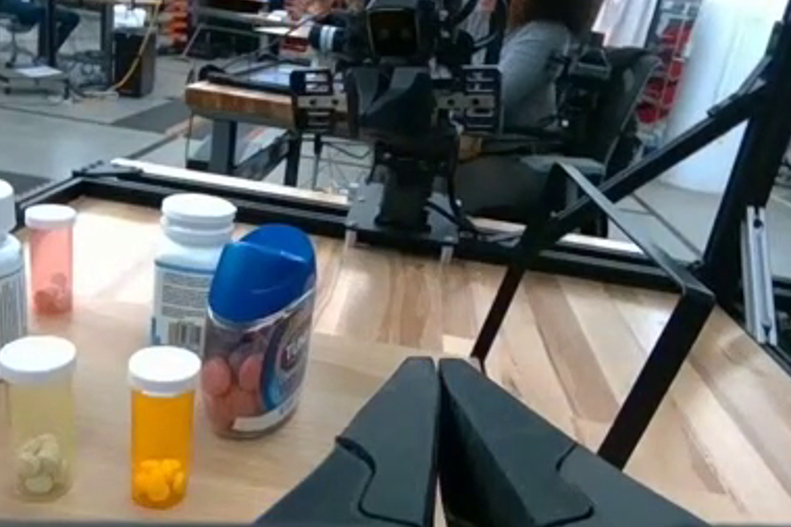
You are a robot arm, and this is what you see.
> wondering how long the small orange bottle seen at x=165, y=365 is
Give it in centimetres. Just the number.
6.4
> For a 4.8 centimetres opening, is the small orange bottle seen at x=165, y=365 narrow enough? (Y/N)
Y
